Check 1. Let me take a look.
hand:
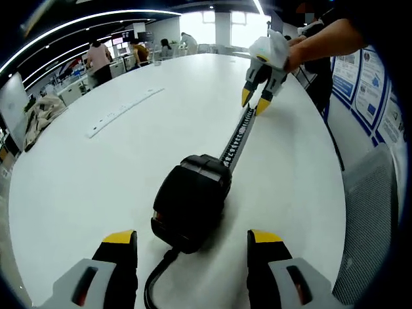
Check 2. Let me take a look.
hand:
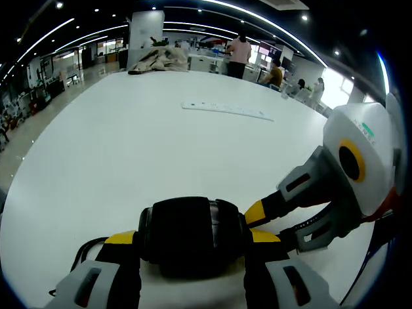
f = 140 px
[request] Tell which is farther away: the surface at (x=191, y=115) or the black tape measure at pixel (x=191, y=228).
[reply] The surface at (x=191, y=115) is the more distant one.
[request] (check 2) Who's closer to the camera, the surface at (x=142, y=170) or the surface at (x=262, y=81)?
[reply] The surface at (x=142, y=170), it seems.
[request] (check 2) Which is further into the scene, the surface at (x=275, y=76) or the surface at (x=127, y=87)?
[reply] The surface at (x=275, y=76).
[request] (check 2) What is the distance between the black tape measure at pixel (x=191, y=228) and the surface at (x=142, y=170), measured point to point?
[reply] Roughly 0.15 m.
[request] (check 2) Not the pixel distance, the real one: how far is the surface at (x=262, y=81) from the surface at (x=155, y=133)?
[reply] 3.20 m or so.
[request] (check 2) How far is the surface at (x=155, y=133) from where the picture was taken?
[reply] The depth is 0.25 m.
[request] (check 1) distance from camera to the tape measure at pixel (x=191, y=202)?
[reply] It's roughly 0.08 m from the lens.
